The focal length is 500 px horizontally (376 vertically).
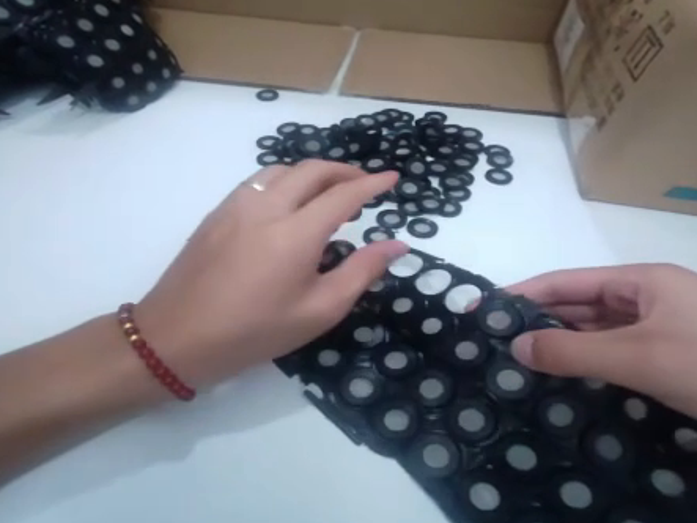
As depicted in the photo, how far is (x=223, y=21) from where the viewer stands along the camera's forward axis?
47.2 centimetres

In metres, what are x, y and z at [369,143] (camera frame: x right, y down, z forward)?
(0.014, -0.109, 0.332)

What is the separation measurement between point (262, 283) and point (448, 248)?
0.458 ft

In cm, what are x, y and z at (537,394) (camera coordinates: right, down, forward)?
(7.4, 6.8, 21.1)

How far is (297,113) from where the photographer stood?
378 millimetres

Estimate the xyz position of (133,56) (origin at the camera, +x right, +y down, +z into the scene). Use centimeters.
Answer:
(-16.2, -20.4, 34.5)

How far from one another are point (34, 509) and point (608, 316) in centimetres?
24.5

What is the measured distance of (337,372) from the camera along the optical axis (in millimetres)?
242

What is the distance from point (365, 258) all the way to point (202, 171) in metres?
0.170

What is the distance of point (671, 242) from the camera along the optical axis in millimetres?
309

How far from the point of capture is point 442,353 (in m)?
0.234

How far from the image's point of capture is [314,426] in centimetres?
22.7

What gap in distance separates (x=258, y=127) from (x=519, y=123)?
0.679 feet

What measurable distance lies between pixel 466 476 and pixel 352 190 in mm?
154

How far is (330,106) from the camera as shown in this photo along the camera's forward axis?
385 mm

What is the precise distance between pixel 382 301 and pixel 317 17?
1.381ft

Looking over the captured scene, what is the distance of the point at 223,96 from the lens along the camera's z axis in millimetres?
393

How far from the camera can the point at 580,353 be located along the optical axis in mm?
185
